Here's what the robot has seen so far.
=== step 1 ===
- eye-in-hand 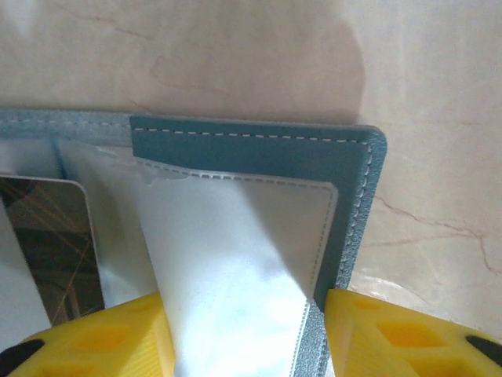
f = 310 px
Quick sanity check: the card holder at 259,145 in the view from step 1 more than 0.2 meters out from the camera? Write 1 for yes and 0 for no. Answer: 0
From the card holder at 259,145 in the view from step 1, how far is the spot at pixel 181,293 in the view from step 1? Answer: approx. 0.047 meters
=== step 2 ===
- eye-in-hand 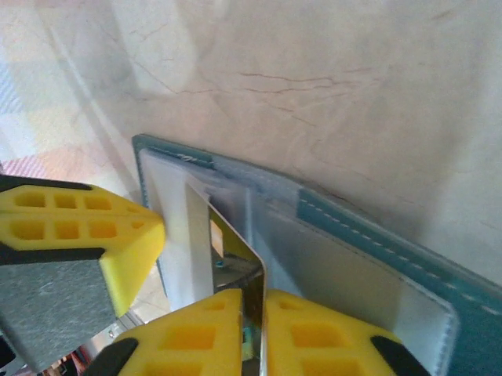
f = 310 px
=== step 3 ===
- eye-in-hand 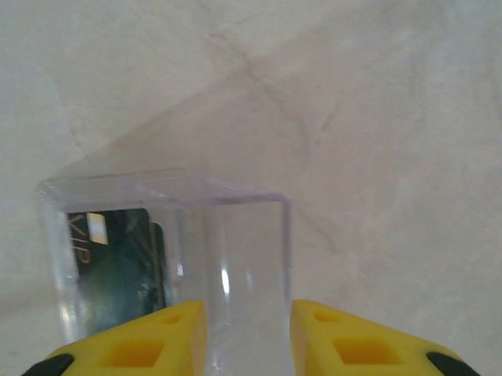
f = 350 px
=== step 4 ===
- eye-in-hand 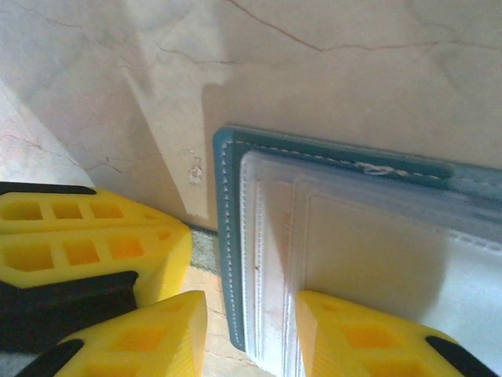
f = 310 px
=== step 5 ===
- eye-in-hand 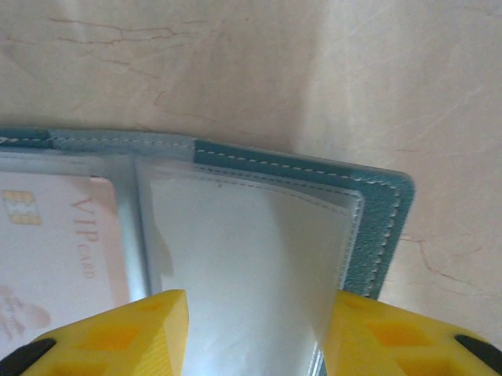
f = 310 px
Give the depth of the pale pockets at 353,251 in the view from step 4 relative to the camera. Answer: approx. 0.077 meters
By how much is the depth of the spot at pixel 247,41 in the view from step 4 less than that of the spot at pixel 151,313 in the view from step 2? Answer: 0.168 meters
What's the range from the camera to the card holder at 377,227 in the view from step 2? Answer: approx. 0.078 meters
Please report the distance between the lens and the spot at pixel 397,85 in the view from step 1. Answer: approx. 0.070 meters
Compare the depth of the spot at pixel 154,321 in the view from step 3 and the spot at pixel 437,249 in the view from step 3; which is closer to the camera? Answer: the spot at pixel 154,321 in the view from step 3
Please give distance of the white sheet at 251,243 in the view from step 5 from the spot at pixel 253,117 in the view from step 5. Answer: approx. 0.040 meters
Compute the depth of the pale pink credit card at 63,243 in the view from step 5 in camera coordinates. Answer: approx. 0.100 meters
